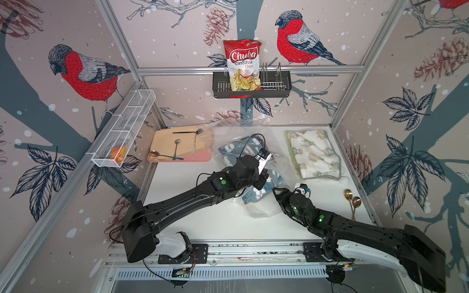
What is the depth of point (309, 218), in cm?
62.2
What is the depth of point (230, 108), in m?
1.19
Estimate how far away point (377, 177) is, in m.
0.90
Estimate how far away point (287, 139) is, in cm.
112.7
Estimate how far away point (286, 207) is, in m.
0.73
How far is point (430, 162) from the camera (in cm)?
65.0
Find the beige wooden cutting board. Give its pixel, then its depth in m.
(193, 137), 1.170 m
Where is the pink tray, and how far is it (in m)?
(204, 154), 1.082 m
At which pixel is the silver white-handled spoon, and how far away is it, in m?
(193, 151), 1.086 m
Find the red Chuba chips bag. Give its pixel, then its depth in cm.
(243, 61), 82.9 cm
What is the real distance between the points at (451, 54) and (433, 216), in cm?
55.3
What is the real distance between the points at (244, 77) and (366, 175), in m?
0.84
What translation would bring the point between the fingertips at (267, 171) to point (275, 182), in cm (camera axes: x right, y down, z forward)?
6.1, 7.9, 12.6
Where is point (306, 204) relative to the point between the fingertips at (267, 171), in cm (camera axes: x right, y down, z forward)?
11.7, 9.2, -13.1
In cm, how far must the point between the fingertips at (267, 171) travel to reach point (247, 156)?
20.4
